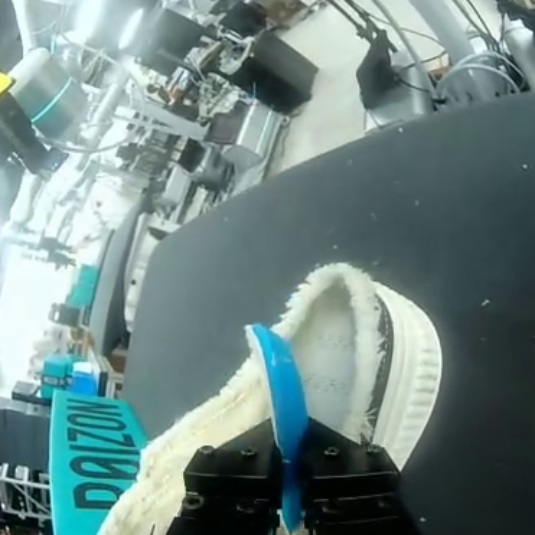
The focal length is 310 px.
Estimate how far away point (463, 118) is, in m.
0.14
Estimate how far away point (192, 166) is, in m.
2.02
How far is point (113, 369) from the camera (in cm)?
111.9
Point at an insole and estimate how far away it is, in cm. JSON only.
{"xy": [280, 390], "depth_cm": 10.5}
